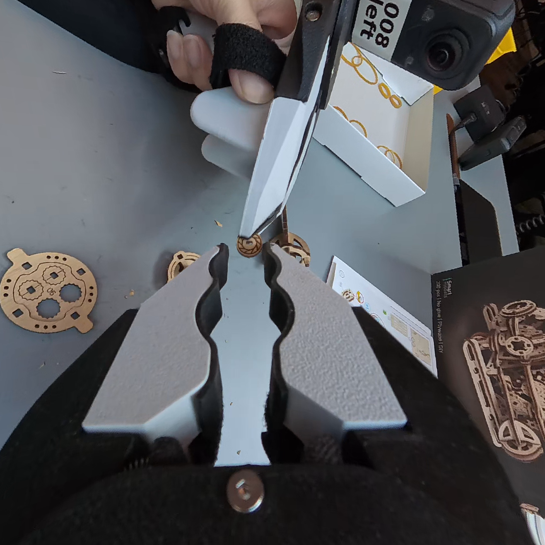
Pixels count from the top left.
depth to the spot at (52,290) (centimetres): 14.8
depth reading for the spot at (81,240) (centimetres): 16.4
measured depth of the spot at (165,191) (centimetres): 20.0
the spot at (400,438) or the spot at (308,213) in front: spot at (400,438)
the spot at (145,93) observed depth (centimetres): 20.9
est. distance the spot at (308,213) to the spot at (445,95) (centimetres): 41.5
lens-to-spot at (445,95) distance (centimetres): 51.8
